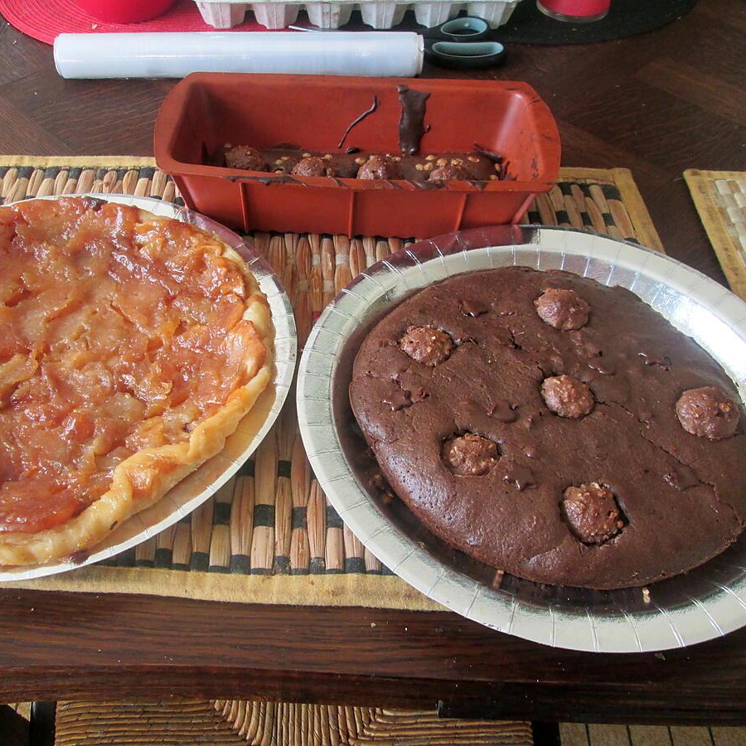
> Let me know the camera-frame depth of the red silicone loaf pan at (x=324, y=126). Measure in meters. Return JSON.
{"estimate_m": 0.578}
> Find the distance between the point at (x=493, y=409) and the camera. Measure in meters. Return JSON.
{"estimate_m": 0.416}
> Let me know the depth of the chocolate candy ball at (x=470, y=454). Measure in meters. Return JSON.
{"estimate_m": 0.400}
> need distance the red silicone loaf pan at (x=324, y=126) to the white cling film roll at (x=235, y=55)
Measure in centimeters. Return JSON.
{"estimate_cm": 10.9}
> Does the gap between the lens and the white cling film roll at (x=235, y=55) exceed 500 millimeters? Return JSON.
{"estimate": true}
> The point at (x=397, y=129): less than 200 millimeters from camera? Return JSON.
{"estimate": false}
